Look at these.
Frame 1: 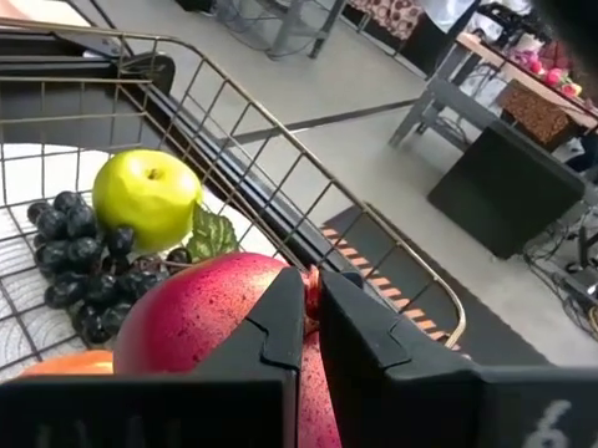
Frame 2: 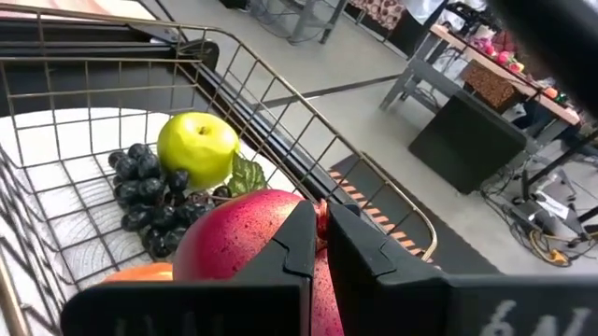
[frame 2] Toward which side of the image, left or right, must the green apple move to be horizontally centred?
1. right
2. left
1
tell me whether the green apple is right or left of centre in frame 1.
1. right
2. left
2
